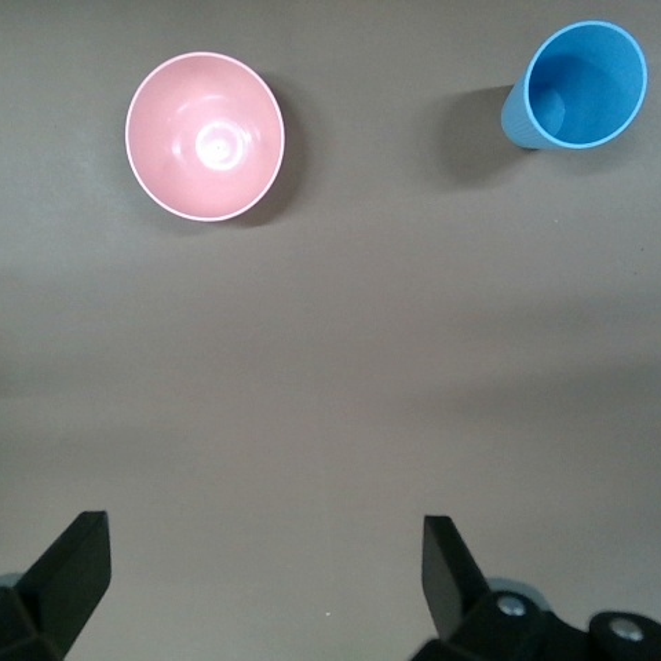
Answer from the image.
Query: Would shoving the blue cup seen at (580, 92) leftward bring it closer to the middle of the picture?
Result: yes
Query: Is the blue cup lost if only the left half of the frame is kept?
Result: yes
